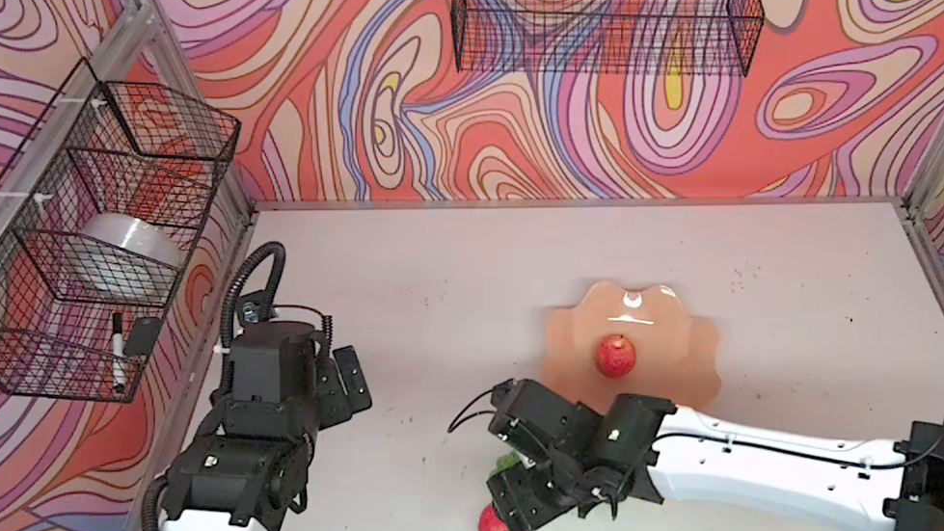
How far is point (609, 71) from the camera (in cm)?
110.8
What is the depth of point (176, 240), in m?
0.759
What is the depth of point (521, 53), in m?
1.061
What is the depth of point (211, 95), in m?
1.100
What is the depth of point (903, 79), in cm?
111.3
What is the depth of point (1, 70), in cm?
72.5
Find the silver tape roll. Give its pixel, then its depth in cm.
(127, 242), 75.1 cm
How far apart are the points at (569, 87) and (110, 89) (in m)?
0.621
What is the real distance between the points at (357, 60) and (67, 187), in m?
0.436
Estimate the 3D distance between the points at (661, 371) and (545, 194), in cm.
42.2
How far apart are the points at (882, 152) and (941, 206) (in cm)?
14.3
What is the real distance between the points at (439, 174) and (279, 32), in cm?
33.7
